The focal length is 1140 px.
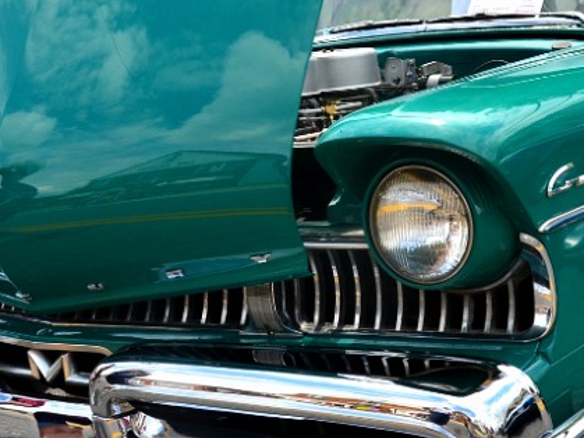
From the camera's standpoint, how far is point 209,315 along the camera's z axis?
2.32 m

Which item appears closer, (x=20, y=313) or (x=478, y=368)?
(x=478, y=368)

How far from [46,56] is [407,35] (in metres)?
1.22

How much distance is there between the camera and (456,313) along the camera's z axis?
209 centimetres

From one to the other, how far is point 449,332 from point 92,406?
691 millimetres

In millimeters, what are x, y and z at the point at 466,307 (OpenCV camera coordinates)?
(311, 158, 2047)

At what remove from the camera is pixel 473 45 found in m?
3.05

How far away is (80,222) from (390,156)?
63cm

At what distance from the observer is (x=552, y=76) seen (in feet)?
7.50

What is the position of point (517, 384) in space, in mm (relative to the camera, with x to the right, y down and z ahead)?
(373, 272, 1897)

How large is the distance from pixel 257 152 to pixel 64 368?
2.12 feet

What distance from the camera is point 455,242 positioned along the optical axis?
1964 mm

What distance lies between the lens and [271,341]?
2.21m

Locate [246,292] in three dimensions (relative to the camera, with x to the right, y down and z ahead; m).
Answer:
(-0.09, 0.14, 2.23)

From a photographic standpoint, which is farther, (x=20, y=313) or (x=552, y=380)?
(x=20, y=313)

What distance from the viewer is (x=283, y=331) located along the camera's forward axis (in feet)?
7.22

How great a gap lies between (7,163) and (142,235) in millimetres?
301

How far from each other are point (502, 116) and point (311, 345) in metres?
0.56

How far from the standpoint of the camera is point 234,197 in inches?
83.8

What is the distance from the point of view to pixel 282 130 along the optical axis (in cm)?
212
